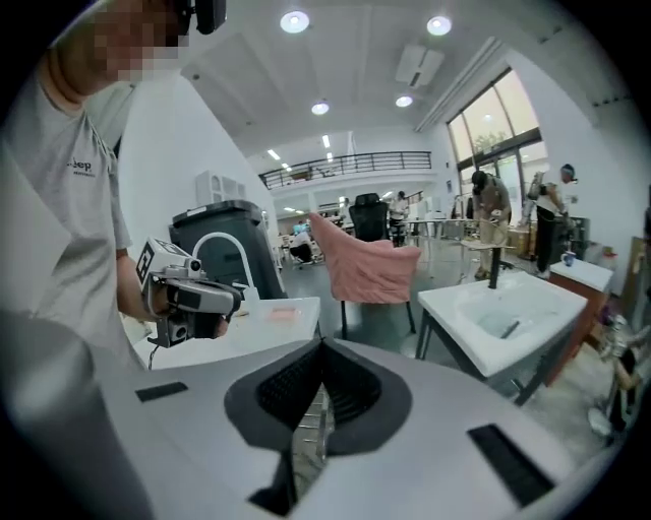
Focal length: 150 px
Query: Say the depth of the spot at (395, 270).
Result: The spot at (395, 270) appears at a camera distance of 867 millimetres.
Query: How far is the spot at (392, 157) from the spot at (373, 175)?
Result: Measured in 3D, the distance from the spot at (392, 157) to the spot at (373, 175) is 1327 millimetres.
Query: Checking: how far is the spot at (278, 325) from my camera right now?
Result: The spot at (278, 325) sits 504 millimetres from the camera.
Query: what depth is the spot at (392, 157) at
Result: The range from the camera to the spot at (392, 157) is 5397 millimetres.
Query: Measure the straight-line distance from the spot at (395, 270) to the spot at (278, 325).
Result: A straight line from the spot at (395, 270) to the spot at (278, 325) would be 709 millimetres long.
